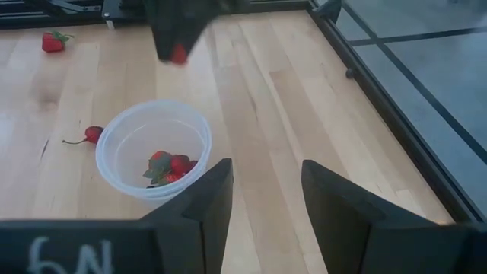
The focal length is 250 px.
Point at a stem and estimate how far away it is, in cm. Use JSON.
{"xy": [77, 143], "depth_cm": 32.7}
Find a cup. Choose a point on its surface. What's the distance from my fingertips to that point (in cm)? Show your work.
Where the fingertips would meet: pixel (269, 178), depth ~ 10.9 cm
Cup: pixel (154, 148), depth ~ 29.3 cm
Ahead = object depth - fingertip depth = 29.3 - 10.9 = 18.4 cm
Right of the fingertips ~ -11.9 cm
Down from the fingertips ~ -0.4 cm
Distance = sqrt(ahead**2 + right**2 + down**2) = sqrt(18.4**2 + (-11.9)**2 + (-0.4)**2) = 21.9 cm
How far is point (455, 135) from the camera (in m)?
1.528
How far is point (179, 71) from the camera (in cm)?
42.3
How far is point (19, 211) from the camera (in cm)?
27.2
